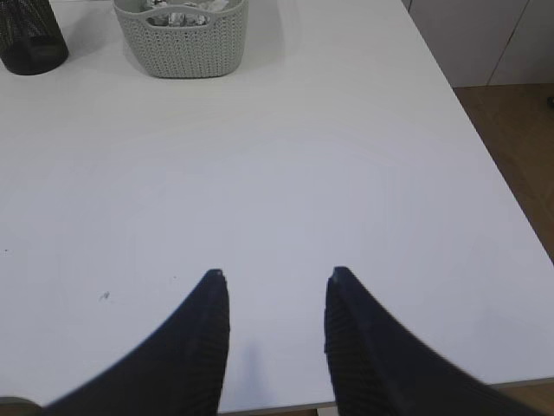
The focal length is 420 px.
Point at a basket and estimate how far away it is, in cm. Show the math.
Position in the image: (183, 35)
Edge pixels: (125, 39), (244, 39)
Size in pixels = 244 - 125 = 119 px
Real size ≈ 13.7 cm
Depth = focal length × real size / size in pixels = 420 × 13.7 / 119 = 48.4 cm
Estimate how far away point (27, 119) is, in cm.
48.6
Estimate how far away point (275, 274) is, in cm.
37.0
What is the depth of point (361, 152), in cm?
46.1
